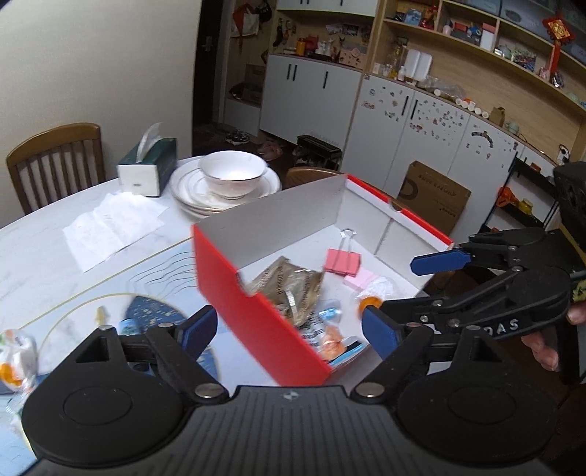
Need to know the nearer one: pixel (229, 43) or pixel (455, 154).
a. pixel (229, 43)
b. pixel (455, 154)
b. pixel (455, 154)

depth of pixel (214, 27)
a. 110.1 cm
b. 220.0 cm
b. 220.0 cm

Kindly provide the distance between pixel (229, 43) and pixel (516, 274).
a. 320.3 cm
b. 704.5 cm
a. 320.3 cm

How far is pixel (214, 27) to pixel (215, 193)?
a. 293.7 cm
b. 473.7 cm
a. 293.7 cm

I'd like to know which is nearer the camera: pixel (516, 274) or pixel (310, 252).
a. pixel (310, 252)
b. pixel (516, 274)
b. pixel (516, 274)

